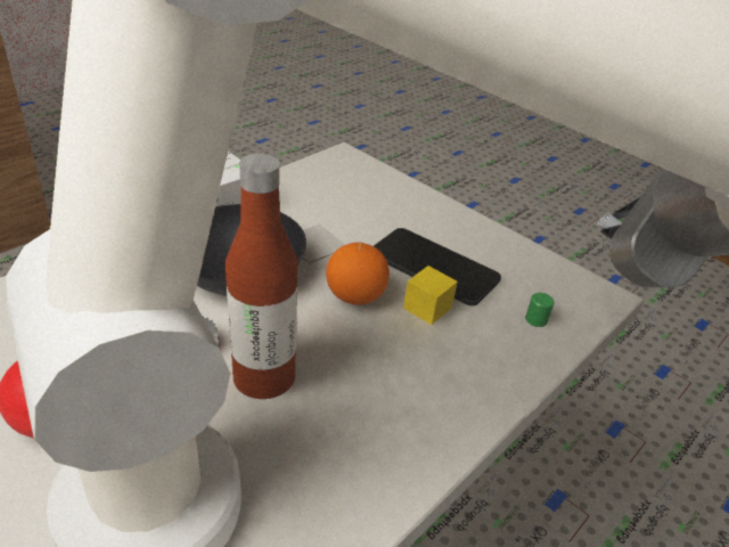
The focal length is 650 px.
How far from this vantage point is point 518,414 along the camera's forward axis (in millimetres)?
613

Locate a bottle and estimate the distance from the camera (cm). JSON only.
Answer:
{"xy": [262, 286], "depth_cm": 51.8}

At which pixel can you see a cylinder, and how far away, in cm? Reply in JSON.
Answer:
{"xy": [539, 309], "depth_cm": 69.7}

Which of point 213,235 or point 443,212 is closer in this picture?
point 213,235

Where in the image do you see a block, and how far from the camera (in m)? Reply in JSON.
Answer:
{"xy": [429, 294], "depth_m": 0.682}

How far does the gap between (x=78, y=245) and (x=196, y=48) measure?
11.6 cm

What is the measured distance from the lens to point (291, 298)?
54.5 cm

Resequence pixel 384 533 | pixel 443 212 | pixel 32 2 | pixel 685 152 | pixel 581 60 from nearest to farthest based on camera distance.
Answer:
pixel 581 60
pixel 685 152
pixel 384 533
pixel 443 212
pixel 32 2

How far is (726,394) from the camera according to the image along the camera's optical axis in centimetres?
162.3

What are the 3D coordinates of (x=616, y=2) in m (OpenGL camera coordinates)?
(0.100, 0.108, -0.257)

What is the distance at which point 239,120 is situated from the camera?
261.9 centimetres

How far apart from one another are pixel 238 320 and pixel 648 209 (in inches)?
13.15

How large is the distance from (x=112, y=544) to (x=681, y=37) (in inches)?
17.84

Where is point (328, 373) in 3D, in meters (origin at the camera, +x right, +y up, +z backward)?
(-0.035, -0.098, -0.634)

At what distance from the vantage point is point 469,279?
757 millimetres

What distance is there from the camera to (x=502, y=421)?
60.5 cm

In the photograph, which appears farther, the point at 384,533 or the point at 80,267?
the point at 384,533

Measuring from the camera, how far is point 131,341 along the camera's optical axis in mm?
328

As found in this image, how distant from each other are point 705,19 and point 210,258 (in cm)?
59.1

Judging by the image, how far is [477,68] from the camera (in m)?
0.281

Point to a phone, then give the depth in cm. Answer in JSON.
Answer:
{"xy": [427, 252], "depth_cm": 79.3}
